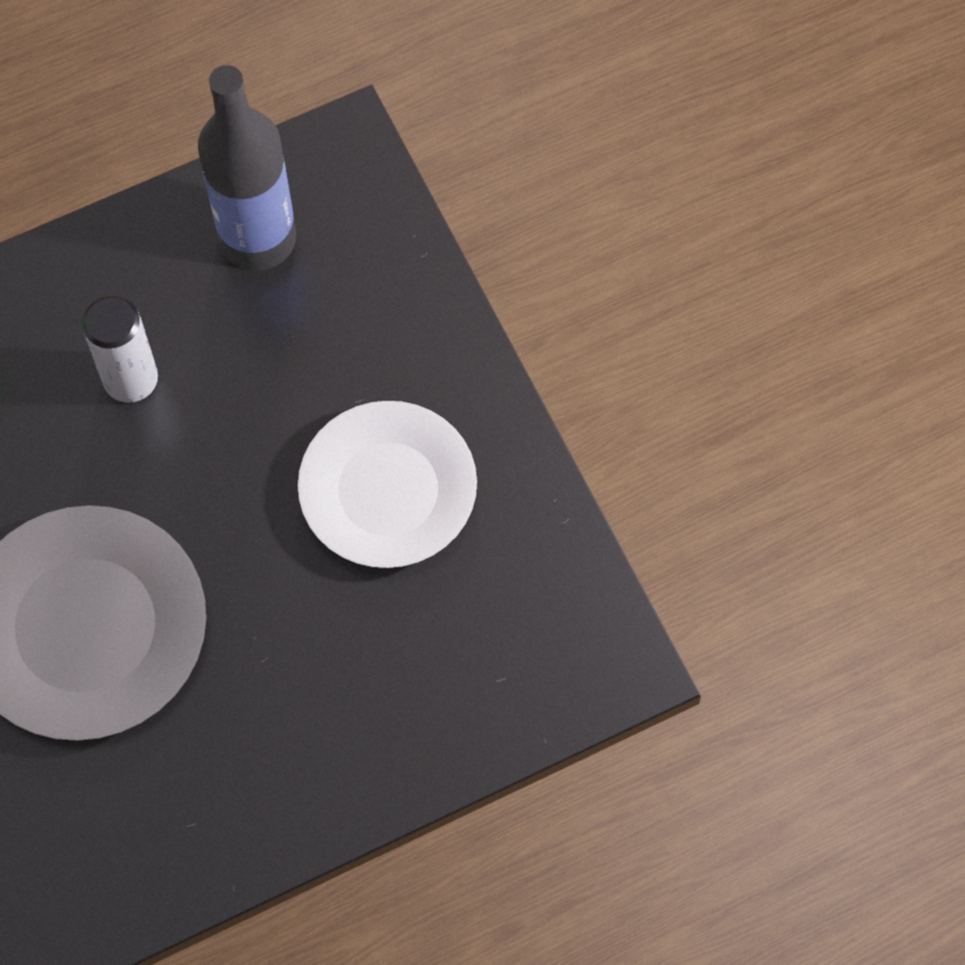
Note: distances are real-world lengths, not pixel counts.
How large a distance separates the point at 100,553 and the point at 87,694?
0.137 m

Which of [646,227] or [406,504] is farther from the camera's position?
[646,227]

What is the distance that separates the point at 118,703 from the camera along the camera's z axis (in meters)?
2.318

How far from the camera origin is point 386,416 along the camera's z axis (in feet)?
7.923

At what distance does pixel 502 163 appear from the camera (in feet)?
10.818

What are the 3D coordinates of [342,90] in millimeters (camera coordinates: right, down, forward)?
(-185, -516, 3339)

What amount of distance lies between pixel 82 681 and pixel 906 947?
109.6 cm

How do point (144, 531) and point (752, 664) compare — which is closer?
point (144, 531)

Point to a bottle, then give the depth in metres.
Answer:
[245,178], 2.314 metres

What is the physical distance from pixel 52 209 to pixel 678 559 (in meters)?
0.929

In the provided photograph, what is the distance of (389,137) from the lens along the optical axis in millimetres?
2541

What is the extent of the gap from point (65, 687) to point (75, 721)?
38 mm

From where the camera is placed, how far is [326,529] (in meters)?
2.373

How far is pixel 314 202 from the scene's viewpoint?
2515mm

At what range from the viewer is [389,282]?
248.2cm

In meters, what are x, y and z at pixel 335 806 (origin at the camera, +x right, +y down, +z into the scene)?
(-0.133, 0.292, 2.292)

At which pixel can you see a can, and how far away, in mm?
(120,348), 2321 mm

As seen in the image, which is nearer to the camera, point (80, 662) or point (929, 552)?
point (80, 662)

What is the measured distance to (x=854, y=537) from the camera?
310.5 centimetres
